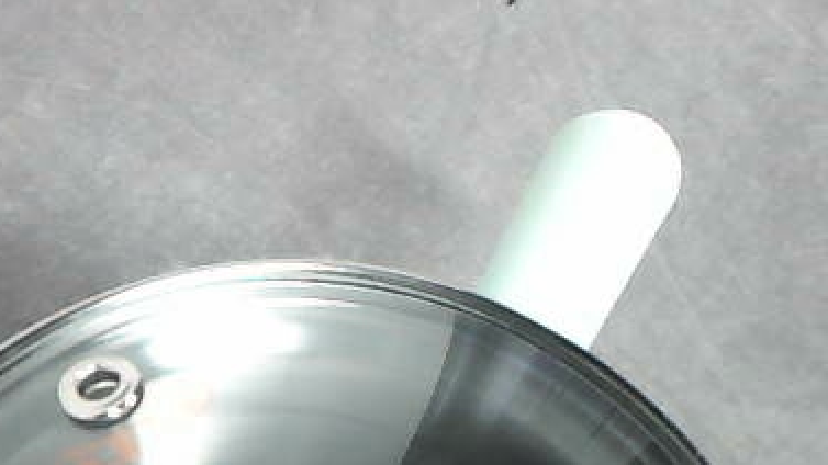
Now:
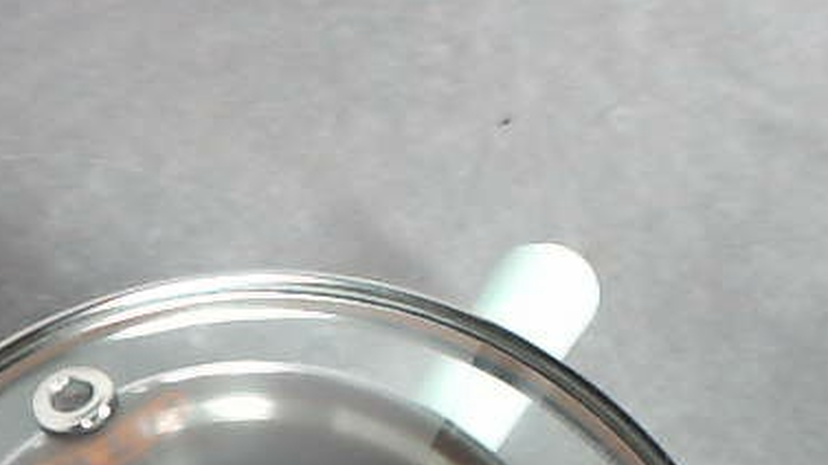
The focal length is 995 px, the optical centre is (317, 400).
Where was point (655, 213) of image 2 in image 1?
[694, 96]
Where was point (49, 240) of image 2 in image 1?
out of view
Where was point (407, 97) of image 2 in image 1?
out of view
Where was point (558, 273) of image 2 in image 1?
[631, 142]
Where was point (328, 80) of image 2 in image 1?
out of view
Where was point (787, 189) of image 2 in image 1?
out of view
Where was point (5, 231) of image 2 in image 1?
out of view
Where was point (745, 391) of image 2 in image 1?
[818, 293]
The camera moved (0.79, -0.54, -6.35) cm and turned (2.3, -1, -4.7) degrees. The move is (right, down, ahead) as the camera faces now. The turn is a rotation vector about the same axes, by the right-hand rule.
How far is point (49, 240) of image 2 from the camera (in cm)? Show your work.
Same point in image 1: out of view, so can't triangulate
Depth by eye ≈ 41.1 cm
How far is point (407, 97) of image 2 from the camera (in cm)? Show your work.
Same point in image 1: out of view, so can't triangulate
Depth by eye ≈ 46.7 cm
